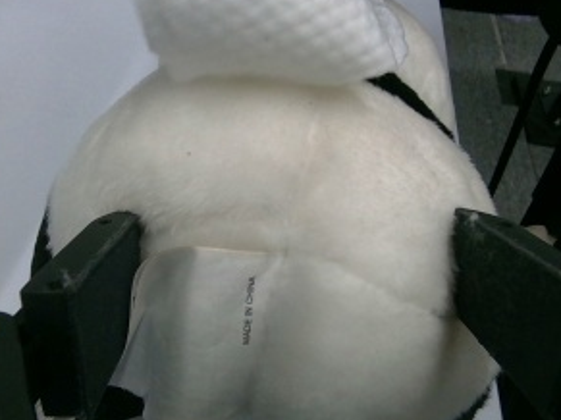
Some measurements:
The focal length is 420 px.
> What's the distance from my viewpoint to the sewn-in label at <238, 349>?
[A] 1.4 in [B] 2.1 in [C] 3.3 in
C
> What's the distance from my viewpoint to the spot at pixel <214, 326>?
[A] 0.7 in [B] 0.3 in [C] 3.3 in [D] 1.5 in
C
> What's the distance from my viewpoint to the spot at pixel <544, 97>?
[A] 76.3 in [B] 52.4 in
B
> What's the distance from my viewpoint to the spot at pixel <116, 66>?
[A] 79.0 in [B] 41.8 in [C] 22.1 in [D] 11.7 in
D
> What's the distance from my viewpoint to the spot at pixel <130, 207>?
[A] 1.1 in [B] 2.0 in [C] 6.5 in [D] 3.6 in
D
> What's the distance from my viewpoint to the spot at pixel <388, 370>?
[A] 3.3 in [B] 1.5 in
A
